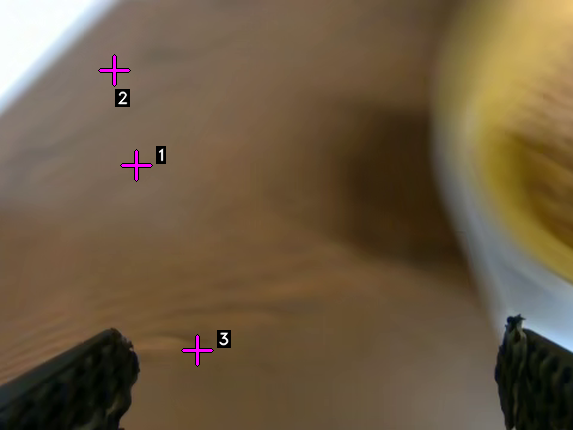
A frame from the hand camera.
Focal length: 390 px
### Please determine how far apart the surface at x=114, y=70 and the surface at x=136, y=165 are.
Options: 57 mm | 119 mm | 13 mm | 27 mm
119 mm

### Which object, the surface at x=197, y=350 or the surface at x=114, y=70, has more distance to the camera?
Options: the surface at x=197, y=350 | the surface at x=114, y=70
the surface at x=114, y=70

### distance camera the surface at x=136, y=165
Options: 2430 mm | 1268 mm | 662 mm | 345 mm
345 mm

